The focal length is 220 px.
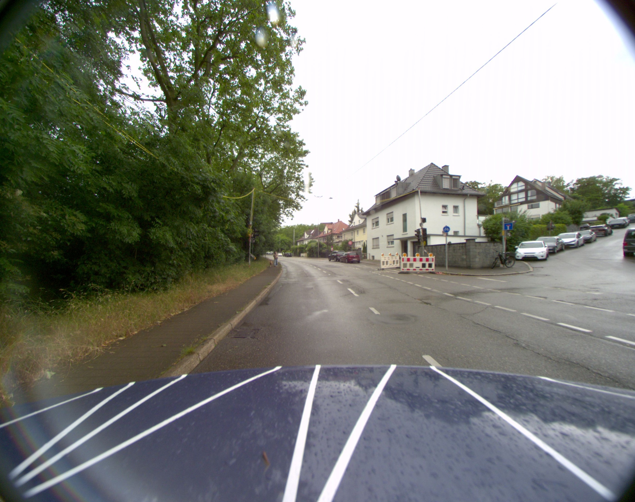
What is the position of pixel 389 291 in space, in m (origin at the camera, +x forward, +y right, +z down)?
(8.94, 2.86, 1.54)

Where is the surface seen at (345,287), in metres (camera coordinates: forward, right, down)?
(10.14, 1.22, 1.53)

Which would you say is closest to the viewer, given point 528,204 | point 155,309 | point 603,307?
point 155,309

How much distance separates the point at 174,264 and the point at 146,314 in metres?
3.16

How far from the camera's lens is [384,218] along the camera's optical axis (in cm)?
3063

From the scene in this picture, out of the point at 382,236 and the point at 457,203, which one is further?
the point at 382,236

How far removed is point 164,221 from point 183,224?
1.00m

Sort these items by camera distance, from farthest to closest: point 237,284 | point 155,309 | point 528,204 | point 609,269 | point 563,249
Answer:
point 528,204
point 563,249
point 609,269
point 237,284
point 155,309

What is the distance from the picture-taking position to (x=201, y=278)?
9.38 metres

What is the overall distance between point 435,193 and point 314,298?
2183 centimetres

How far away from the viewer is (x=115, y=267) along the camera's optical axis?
602 cm

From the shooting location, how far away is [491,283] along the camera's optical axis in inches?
399

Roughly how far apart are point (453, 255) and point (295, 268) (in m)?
13.4

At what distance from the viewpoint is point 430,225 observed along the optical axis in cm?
2412

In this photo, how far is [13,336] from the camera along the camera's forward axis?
3639 mm

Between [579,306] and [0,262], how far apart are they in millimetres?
11825

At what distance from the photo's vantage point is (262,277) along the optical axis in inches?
531

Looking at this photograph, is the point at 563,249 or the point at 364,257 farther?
the point at 364,257

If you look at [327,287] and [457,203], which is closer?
[327,287]

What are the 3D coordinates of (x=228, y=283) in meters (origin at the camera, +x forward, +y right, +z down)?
(9.48, -3.82, 1.27)

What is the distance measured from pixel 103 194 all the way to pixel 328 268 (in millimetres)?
18515

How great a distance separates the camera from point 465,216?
25.0 meters

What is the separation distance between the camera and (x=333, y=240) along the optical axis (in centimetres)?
6056
